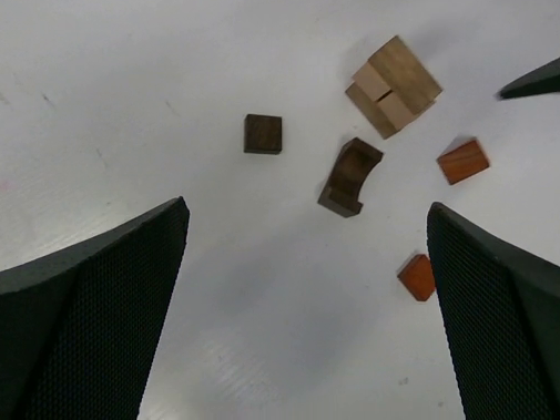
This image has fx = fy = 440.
- Left or right: which way must the jaws travel to line up with the brown oblong block near x=416, y=276?
- right
- How far must I push the gripper forward so the fingertips line up with the brown oblong block near x=416, y=276? Round it. Write numbers in words.
- eight centimetres
